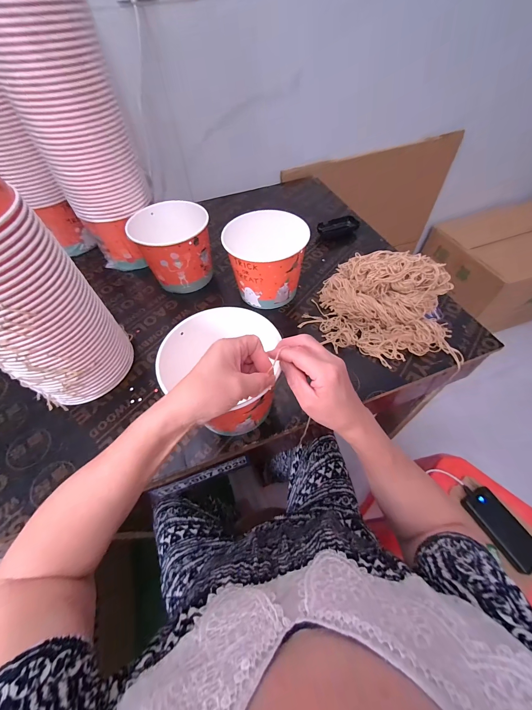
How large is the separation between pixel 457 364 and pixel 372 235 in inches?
16.55

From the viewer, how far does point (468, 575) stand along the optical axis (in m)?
0.25

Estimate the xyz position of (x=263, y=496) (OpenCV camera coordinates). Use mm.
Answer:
(-10, 552, 1048)

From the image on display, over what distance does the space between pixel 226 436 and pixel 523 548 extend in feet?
2.25

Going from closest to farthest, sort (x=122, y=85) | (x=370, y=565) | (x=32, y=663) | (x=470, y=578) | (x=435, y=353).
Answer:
(x=32, y=663)
(x=470, y=578)
(x=370, y=565)
(x=435, y=353)
(x=122, y=85)

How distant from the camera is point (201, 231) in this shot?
20.98 inches

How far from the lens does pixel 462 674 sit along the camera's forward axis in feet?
0.57

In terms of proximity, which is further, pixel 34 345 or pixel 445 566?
pixel 34 345

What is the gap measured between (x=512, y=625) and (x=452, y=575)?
2.40 inches

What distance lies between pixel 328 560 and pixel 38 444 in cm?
46.5

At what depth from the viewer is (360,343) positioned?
513mm

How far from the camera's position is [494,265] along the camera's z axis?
118.7 centimetres

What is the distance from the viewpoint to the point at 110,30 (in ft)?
1.87

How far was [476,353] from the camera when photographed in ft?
1.62

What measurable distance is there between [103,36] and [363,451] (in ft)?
3.12

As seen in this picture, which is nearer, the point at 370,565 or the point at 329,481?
the point at 370,565

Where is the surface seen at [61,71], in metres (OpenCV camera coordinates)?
(-0.339, -0.470, 0.447)

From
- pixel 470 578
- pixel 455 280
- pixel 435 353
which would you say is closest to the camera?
pixel 470 578

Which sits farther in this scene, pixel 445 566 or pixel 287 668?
pixel 445 566

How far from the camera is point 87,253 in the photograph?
0.75 m

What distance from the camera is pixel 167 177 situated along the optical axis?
821 mm

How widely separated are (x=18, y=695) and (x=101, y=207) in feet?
2.23

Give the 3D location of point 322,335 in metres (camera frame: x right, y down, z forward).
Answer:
(0.112, -0.039, 0.536)
